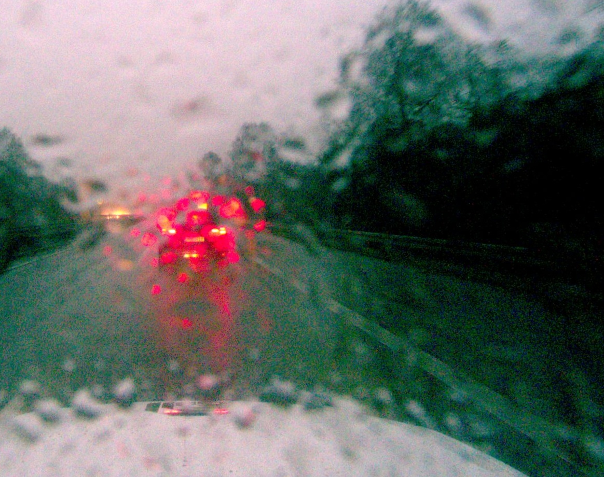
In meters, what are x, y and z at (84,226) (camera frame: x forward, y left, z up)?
(43.90, 20.25, 1.01)

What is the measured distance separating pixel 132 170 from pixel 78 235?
789cm

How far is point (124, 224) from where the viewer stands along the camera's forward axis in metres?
45.2

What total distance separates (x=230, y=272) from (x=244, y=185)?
121ft

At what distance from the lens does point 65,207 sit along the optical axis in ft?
141

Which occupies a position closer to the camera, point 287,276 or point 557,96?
point 287,276

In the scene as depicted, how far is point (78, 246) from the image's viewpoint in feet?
144

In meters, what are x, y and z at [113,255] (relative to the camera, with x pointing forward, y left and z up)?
(45.00, 17.76, -1.66)

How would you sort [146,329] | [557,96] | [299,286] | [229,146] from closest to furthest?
1. [146,329]
2. [299,286]
3. [557,96]
4. [229,146]

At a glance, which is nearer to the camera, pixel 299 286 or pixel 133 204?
pixel 299 286

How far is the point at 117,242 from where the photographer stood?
4502 cm

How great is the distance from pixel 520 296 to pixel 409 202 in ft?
47.7

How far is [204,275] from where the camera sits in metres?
11.4

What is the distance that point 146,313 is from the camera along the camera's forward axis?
7.29 metres

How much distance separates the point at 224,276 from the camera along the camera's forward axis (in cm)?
1162

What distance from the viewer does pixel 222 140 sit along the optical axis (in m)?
47.0

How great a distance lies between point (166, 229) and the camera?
11.3m

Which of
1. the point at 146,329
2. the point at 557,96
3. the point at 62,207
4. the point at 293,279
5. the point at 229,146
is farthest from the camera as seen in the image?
the point at 229,146

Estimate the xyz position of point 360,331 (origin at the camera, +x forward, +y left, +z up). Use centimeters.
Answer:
(704, -68, -119)

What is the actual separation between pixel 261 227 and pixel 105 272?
1543 centimetres

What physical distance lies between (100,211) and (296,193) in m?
18.5

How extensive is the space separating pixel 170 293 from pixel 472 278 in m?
6.70

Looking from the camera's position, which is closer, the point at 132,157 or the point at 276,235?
the point at 132,157
